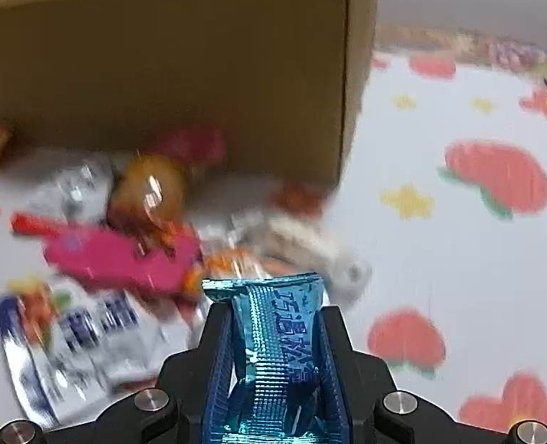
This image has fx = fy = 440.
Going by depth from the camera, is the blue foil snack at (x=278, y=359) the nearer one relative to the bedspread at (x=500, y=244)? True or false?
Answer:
True
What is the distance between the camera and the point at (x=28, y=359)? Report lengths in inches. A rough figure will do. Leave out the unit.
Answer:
7
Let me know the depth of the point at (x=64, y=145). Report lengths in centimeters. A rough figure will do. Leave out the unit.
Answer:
31
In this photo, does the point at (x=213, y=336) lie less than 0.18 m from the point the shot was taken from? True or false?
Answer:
True
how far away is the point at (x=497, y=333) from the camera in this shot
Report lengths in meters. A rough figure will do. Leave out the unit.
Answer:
0.18
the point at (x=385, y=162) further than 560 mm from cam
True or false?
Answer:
False
